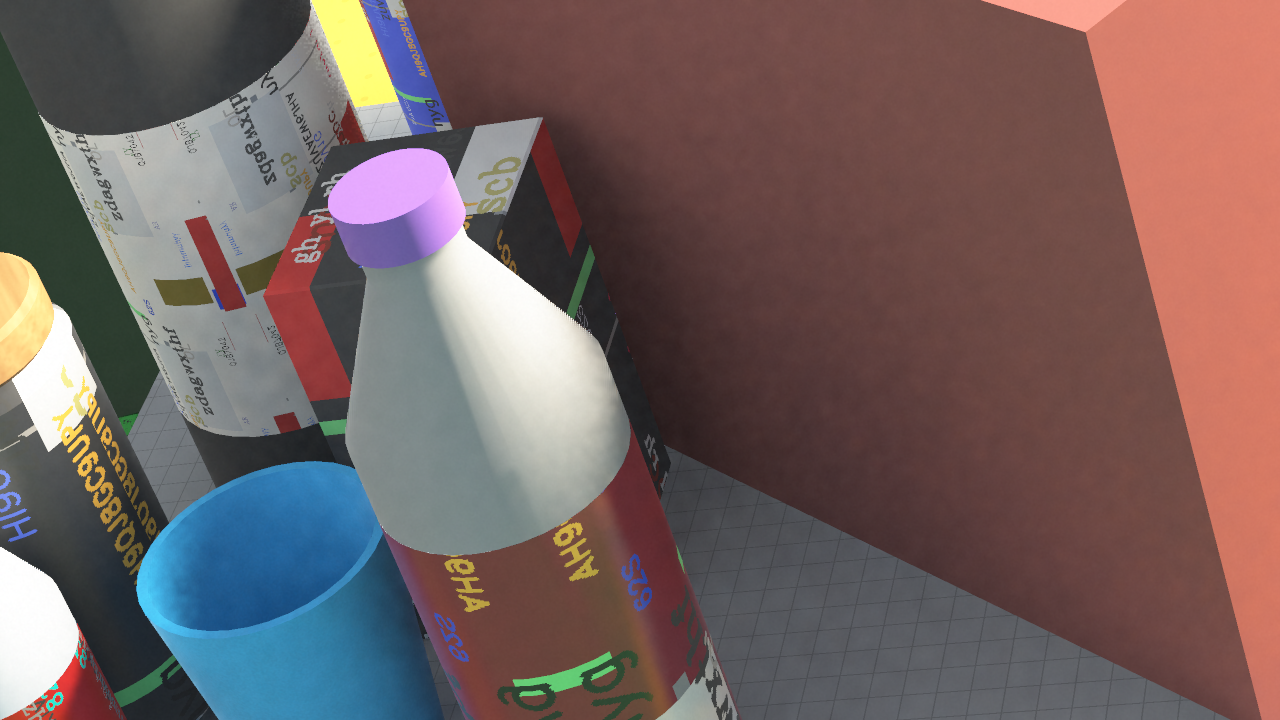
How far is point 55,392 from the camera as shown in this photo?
0.945m

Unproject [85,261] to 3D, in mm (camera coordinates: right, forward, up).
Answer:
(-457, 2813, 81)

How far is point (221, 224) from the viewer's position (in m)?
1.008

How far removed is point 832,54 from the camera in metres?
0.846

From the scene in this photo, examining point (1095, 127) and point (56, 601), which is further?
point (56, 601)

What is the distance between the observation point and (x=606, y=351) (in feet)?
3.296

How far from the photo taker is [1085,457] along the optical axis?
2.850 feet

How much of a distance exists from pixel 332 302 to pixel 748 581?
0.497 ft

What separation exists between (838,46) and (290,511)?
0.719 ft

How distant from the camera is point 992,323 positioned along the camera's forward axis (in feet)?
2.836

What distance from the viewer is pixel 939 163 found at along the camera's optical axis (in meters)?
0.838

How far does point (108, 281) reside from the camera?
2825 millimetres

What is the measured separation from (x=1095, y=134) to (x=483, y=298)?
14.9 cm

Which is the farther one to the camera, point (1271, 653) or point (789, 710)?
point (789, 710)

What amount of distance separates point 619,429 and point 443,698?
0.182 m

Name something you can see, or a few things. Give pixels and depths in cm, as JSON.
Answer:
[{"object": "bottle", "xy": [510, 475], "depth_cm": 81.4}]

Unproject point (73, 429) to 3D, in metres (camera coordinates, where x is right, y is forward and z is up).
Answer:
(-0.158, 0.952, -0.019)

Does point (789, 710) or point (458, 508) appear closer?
point (458, 508)
